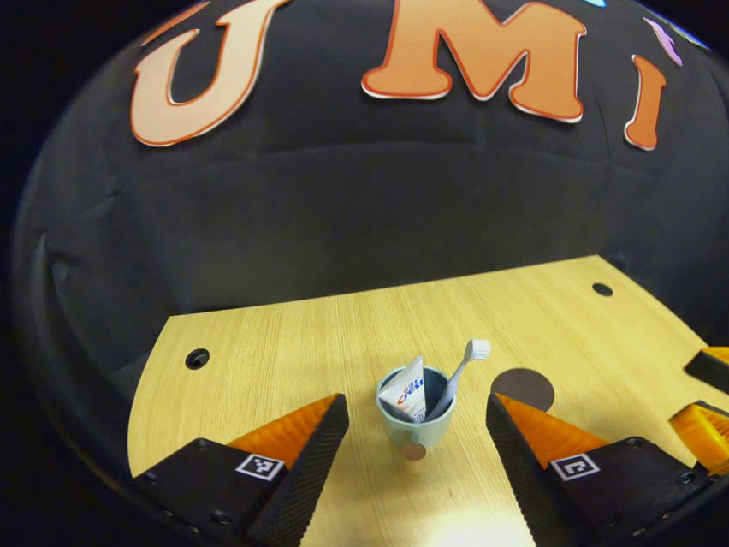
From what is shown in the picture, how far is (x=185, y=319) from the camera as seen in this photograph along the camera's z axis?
1.823 feet

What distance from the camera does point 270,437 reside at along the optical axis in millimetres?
95

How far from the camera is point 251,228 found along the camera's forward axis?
452 millimetres

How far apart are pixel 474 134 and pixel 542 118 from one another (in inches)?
5.71

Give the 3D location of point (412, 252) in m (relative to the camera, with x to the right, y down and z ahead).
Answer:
(0.091, -0.045, 0.514)

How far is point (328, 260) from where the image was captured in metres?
0.52

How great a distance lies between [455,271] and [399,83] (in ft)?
1.40

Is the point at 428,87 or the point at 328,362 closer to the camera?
the point at 428,87

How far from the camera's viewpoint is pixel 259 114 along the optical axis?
0.32m

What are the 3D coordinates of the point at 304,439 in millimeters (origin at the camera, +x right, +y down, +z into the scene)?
(-30, 80, 96)

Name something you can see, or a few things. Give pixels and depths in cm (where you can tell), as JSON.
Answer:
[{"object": "desktop", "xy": [275, 352], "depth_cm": 46.8}, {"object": "toothpaste", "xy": [406, 390]}, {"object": "coaster", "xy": [523, 388], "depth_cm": 32.4}, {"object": "toothbrush", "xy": [464, 370]}]

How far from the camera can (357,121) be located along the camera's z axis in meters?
0.35

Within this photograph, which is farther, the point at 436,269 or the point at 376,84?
the point at 436,269

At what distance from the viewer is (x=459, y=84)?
29.8cm

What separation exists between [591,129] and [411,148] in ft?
1.29

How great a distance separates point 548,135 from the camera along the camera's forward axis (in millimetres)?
354

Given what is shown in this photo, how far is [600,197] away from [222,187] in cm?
80.3

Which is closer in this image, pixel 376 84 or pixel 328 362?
pixel 376 84
